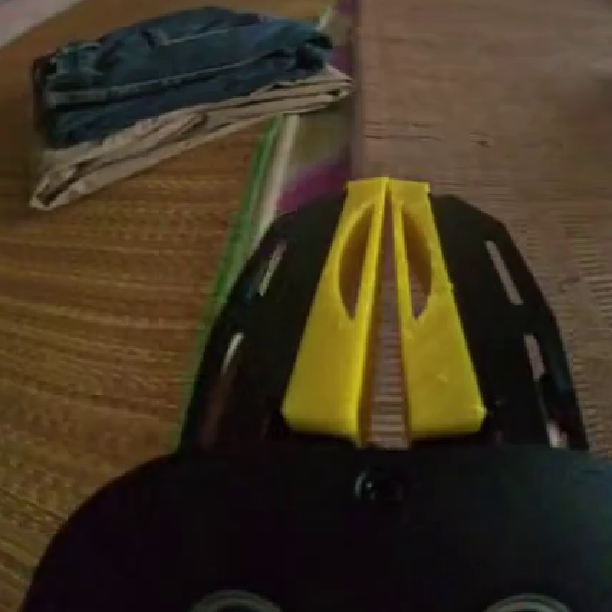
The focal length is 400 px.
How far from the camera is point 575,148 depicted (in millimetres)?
399

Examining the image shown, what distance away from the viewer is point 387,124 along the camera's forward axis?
0.456 meters

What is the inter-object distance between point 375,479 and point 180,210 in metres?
0.377

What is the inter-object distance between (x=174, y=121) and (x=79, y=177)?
0.125m

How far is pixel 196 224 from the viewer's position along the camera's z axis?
38.1 centimetres

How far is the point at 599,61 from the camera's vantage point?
1.772 feet

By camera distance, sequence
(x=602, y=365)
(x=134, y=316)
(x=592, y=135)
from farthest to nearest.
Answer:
(x=592, y=135) > (x=134, y=316) > (x=602, y=365)

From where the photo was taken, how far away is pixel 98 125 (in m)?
0.396

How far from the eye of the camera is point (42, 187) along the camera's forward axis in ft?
1.225

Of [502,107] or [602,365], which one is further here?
[502,107]

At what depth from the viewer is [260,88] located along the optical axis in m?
0.458

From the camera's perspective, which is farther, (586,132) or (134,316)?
(586,132)

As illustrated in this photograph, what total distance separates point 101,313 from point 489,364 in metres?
0.331

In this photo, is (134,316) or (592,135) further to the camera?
(592,135)

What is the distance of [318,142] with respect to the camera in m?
0.464

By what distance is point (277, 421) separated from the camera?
0.074 meters

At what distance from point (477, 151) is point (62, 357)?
1.514 feet

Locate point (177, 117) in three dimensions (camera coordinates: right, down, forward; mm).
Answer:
(-157, -205, 430)

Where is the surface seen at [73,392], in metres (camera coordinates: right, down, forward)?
(-0.175, 0.075, 0.293)

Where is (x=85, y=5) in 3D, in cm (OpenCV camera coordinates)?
(-79.1, -88.2, 100.1)

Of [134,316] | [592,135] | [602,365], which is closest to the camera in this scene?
[602,365]

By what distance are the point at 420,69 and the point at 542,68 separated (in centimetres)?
23.2

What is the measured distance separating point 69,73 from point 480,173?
1.531 feet
